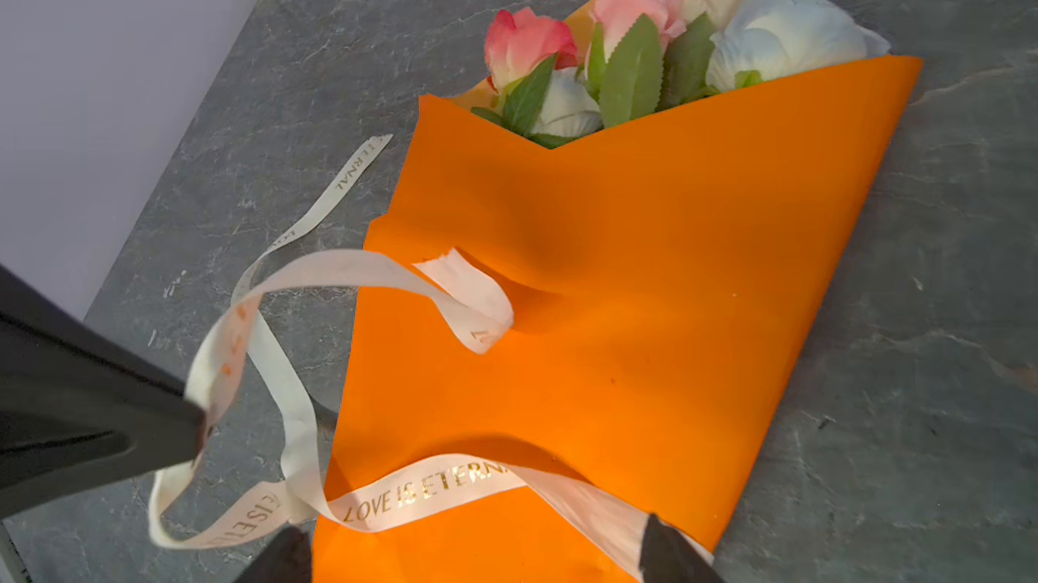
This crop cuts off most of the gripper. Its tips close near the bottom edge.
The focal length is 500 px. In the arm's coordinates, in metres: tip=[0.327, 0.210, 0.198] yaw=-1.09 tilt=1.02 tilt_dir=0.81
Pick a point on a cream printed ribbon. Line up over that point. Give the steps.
Cream printed ribbon: pixel (441, 482)
Going straight down, the gripper lands at: (654, 544)
Offset right in the picture ≈ -0.096 m
Offset up in the picture ≈ 0.028 m
Picture right, in the arm's axes = (cos(yaw), sin(yaw)) = (cos(-1.09), sin(-1.09)) = (0.462, -0.887)
Picture up, in the arm's axes = (-sin(yaw), cos(yaw)) = (0.887, 0.462)
Move = offset right × picture right + offset up × picture up = -0.096 × (0.462, -0.887) + 0.028 × (0.887, 0.462) = (-0.020, 0.098) m
Goal = tip + move = (0.327, 0.210) + (-0.020, 0.098) = (0.307, 0.308) m
Length of the move = √((-0.020)² + 0.098²) = 0.100 m
Lined up already (within 0.02 m)? 0.100 ≥ 0.02, so no
